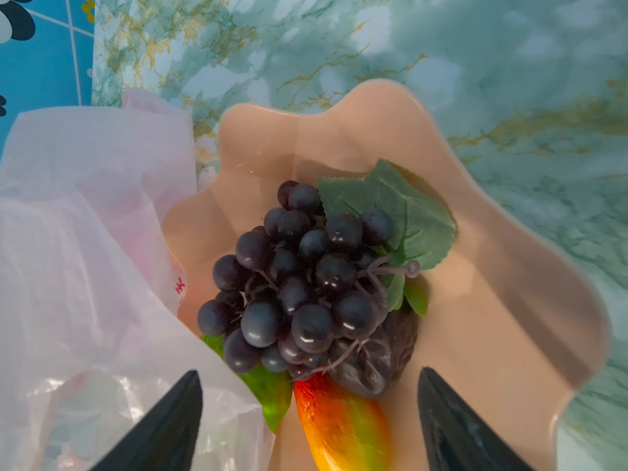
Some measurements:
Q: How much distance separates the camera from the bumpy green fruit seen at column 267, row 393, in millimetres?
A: It's about 167 millimetres away.
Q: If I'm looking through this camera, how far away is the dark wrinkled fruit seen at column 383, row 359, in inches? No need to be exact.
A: 6 inches from the camera.
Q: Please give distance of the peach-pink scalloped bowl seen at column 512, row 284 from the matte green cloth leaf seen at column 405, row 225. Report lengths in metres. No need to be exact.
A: approx 0.05 metres
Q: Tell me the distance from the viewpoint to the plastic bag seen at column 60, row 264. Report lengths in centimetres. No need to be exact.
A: The depth is 11 centimetres.
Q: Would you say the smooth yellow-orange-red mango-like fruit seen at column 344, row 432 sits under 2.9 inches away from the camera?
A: No
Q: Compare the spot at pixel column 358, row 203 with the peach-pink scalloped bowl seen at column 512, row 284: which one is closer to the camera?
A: The peach-pink scalloped bowl seen at column 512, row 284 is the nearer one.
